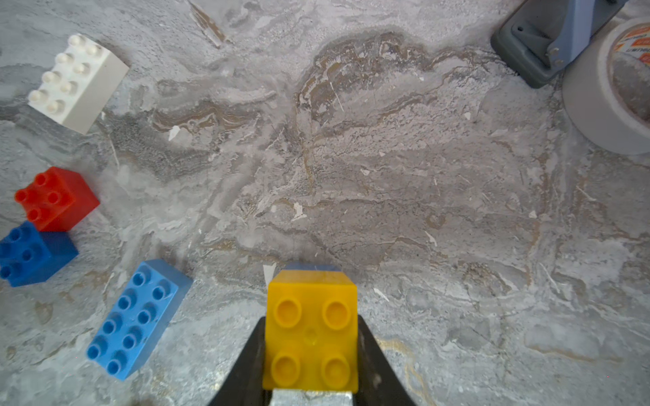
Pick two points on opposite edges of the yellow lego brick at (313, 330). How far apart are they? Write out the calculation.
Actual span ≈ 3.1 cm
Edge pixels: (265, 329), (357, 332)
Span in the image = sqrt((357 - 265)^2 + (332 - 329)^2) = 92 px
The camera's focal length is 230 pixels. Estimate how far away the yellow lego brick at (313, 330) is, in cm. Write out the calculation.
Distance = focal length * actual span / span in the image = 230 * 3.1 / 92 = 7.8 cm
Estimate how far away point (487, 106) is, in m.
0.189
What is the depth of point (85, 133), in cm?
18.9
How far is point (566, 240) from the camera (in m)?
0.174
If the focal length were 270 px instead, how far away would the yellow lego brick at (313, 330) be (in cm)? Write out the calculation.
Distance = focal length * actual span / span in the image = 270 * 3.1 / 92 = 9.1 cm
